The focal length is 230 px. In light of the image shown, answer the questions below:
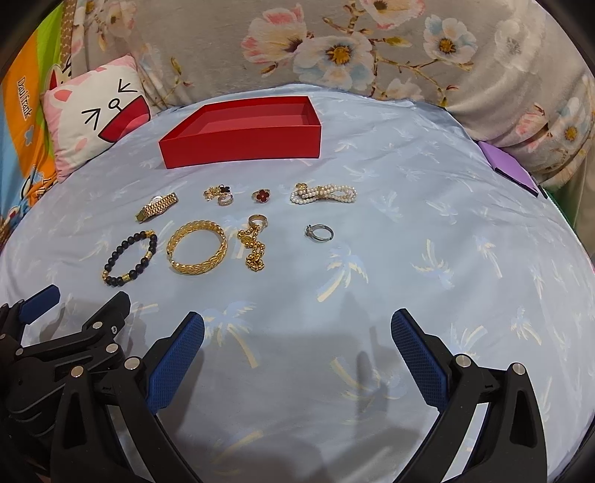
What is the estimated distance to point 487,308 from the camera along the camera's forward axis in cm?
14.9

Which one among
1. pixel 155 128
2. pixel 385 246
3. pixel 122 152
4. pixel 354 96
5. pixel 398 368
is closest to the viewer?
pixel 398 368

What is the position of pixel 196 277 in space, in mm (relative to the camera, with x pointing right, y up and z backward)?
(-83, -22, -173)

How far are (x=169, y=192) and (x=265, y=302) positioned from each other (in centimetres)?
20.4

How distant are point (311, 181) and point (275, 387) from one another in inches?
8.77

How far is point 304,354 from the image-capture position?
134mm

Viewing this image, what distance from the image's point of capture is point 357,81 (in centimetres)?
51.6

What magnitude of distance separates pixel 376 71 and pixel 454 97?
0.826ft

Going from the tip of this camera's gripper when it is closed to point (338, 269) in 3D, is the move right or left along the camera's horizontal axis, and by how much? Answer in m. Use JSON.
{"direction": "right", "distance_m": 0.031}

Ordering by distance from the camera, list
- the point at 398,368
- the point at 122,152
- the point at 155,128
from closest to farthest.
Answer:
the point at 398,368, the point at 122,152, the point at 155,128

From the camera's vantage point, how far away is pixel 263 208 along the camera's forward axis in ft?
0.766

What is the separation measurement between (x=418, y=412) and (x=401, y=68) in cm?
72.6

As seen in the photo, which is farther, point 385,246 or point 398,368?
point 385,246

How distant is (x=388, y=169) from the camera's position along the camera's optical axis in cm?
30.1

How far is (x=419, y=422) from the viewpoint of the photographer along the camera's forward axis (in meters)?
0.098

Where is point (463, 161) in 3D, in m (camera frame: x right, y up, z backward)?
(0.349, 0.187, -0.369)

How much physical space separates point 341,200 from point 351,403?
0.640ft

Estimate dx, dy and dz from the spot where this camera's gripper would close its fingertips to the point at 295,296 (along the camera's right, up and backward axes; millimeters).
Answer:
(-4, 3, -35)

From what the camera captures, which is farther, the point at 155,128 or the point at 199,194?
the point at 155,128

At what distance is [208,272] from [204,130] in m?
0.373

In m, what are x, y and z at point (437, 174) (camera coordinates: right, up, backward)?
(0.224, 0.123, -0.309)

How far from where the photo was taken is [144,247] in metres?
0.194

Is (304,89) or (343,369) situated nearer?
(343,369)

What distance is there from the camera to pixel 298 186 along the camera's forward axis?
0.244 metres

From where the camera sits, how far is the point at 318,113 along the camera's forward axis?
460mm

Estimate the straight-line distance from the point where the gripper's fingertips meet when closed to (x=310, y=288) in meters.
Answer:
0.041

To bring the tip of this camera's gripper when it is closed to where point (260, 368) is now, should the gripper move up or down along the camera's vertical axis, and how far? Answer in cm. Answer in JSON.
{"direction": "down", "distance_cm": 3.6}
